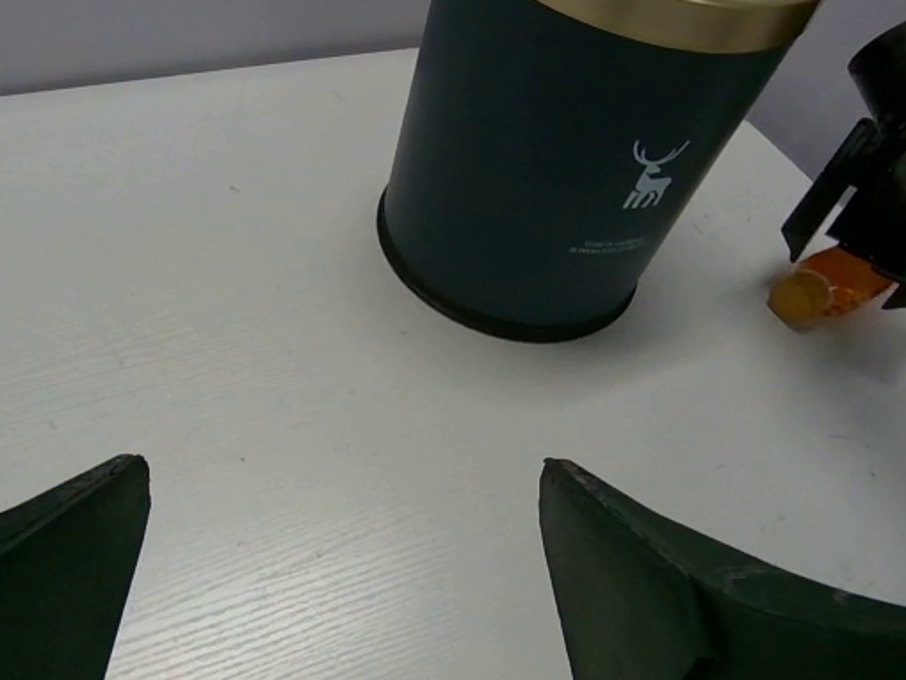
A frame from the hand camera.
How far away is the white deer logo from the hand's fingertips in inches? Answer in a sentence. The gap from the gripper tips to the white deer logo is around 14.6 in.
